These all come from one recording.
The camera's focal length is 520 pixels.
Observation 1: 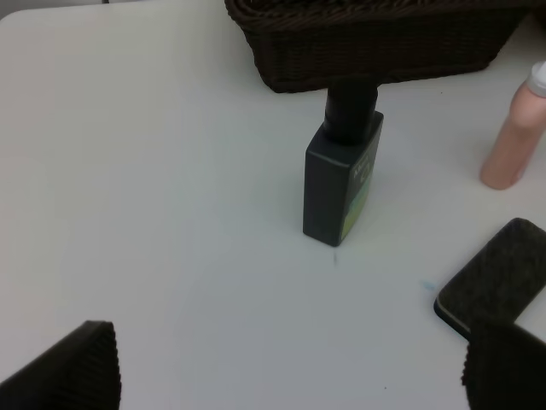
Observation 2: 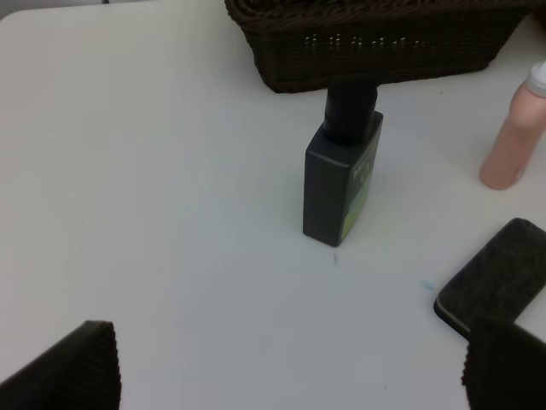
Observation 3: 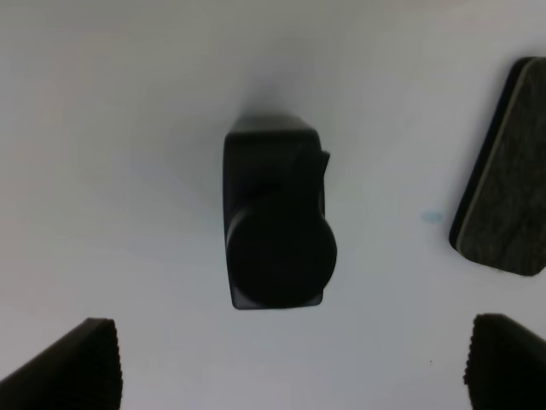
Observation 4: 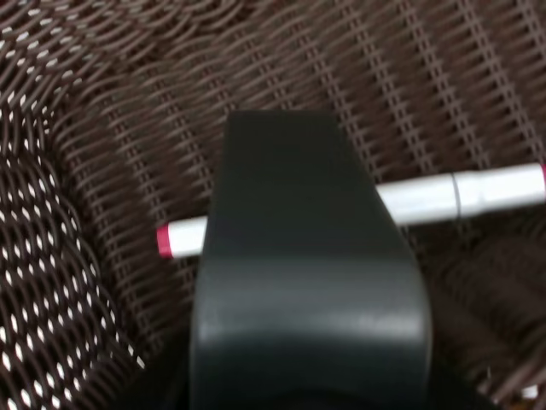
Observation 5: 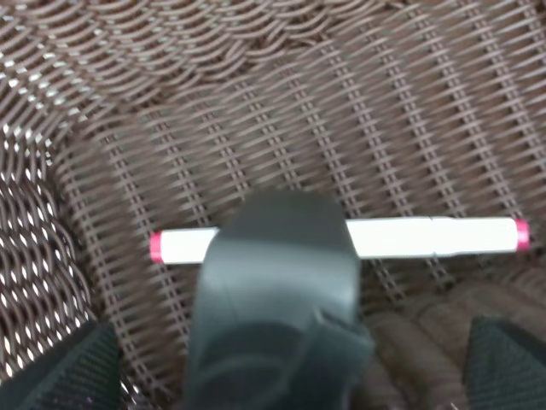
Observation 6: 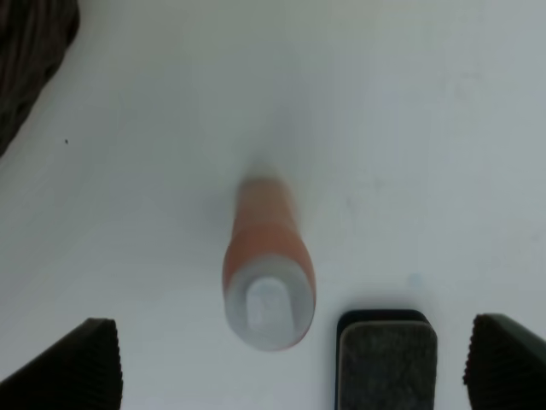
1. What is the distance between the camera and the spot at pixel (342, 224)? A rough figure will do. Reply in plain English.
Roughly 29cm from the viewpoint.
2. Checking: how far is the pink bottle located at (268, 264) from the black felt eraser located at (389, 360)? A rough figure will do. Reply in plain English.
13cm
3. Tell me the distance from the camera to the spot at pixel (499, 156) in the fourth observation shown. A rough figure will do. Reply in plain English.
Its depth is about 23cm.
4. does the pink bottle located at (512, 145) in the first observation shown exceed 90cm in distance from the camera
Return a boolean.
false
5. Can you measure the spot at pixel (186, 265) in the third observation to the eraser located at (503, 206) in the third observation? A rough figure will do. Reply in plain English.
Best guess: 18cm.
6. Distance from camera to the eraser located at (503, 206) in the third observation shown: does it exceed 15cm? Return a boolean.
true
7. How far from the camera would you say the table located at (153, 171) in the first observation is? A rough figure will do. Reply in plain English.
It's 48cm away.
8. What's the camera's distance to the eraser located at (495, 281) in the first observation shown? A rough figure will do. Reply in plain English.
About 39cm.
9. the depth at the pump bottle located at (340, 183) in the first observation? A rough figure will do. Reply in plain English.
The pump bottle located at (340, 183) in the first observation sits about 35cm away.
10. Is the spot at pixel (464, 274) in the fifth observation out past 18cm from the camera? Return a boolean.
true
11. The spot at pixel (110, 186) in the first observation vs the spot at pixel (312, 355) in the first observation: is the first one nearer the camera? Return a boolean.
false
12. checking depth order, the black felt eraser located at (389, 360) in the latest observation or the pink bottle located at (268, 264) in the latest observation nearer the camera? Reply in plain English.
I'd say the pink bottle.
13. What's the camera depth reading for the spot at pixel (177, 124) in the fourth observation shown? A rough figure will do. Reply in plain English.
Its depth is about 25cm.
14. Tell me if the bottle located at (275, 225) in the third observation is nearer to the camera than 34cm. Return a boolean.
true
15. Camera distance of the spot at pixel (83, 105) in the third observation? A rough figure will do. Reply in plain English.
Roughly 29cm from the viewpoint.
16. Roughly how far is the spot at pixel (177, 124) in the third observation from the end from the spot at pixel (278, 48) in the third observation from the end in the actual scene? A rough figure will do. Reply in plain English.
It comes to 6cm.
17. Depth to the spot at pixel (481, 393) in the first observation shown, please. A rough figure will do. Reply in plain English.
Around 11cm.
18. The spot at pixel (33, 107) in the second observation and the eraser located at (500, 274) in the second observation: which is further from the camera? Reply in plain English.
The spot at pixel (33, 107) in the second observation sits farther back.
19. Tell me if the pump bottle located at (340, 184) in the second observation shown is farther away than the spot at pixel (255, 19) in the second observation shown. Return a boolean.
false
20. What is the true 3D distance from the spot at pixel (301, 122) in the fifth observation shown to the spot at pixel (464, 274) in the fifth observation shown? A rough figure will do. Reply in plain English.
They're about 11cm apart.
